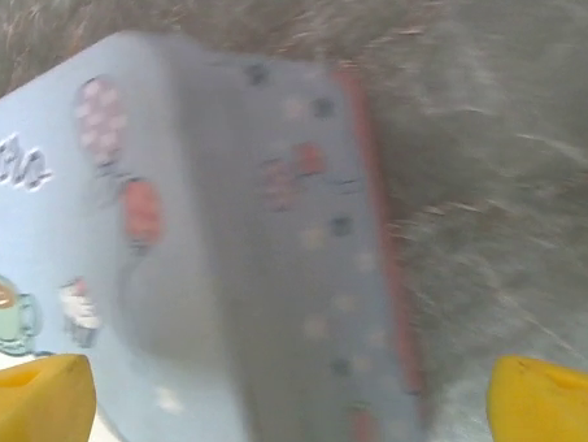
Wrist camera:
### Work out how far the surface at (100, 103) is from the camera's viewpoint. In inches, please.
The camera is 4 in from the surface at (100, 103).

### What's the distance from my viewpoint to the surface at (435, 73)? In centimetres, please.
Its depth is about 13 cm.

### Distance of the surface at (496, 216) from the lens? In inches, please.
Approximately 5 in.

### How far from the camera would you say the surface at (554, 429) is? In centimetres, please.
Estimated at 7 cm.

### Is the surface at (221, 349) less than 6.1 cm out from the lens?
no

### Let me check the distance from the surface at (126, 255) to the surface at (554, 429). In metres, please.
I get 0.08 m.

